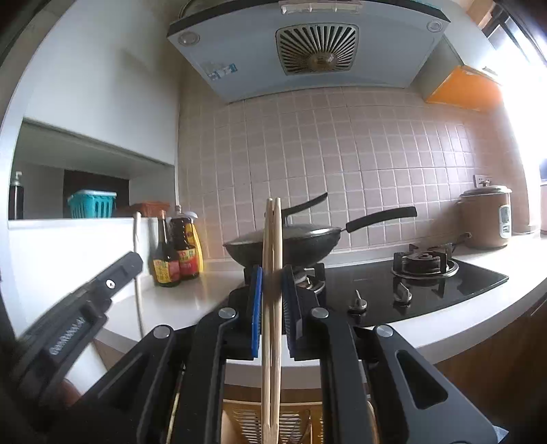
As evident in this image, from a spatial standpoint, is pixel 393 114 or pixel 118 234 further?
pixel 393 114

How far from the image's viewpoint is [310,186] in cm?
80.0

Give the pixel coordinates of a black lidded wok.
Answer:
(287, 239)

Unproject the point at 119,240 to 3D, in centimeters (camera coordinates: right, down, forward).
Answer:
(-48.3, 5.6, 52.6)

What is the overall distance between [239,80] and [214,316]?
2.873 feet

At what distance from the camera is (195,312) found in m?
0.43

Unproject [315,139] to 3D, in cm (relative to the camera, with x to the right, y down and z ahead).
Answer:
(16.6, -33.3, 79.1)

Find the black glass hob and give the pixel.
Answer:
(472, 280)

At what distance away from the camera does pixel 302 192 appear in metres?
0.81

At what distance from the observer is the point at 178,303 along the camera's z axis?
0.49 metres

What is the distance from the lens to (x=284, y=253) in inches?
16.97

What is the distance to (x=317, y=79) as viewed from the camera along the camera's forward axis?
74.0cm

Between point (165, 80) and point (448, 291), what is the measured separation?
128.8cm

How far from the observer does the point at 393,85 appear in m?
0.71

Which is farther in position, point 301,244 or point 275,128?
point 275,128

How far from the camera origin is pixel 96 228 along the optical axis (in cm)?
43.9

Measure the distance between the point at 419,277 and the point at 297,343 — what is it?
1.699 ft

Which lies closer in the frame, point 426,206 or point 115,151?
point 115,151

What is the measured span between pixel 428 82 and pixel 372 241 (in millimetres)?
792

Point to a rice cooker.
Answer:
(485, 217)
